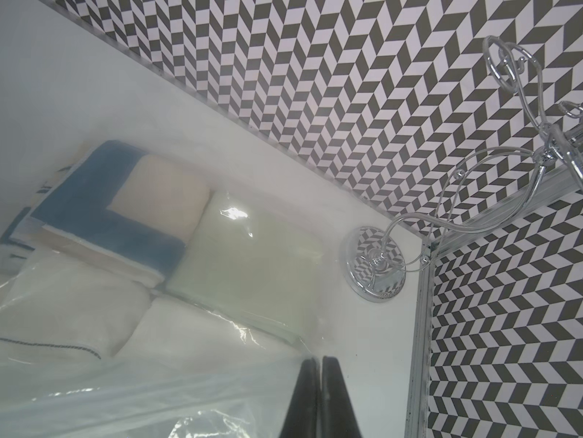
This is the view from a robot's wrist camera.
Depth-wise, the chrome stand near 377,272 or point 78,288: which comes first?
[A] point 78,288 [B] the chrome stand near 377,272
A
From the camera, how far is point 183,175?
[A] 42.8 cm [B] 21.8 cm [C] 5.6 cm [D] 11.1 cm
A
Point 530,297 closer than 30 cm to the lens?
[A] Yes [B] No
B
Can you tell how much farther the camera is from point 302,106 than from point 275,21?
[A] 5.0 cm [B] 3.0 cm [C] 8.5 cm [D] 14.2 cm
C
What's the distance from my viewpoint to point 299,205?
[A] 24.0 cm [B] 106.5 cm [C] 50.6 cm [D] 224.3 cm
C
